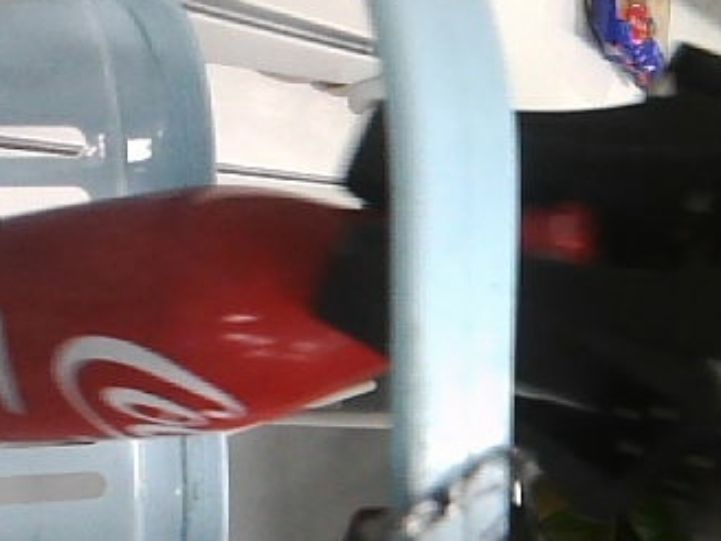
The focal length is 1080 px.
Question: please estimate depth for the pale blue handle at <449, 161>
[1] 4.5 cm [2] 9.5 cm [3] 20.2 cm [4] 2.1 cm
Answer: [2] 9.5 cm

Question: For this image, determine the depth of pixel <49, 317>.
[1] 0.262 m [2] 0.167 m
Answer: [2] 0.167 m

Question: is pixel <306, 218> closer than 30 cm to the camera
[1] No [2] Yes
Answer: [2] Yes

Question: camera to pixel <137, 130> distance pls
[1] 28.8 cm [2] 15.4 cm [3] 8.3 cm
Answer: [1] 28.8 cm

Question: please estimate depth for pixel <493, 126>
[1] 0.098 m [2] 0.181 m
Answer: [1] 0.098 m

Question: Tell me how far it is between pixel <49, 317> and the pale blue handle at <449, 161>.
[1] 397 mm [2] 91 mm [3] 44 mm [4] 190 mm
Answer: [2] 91 mm

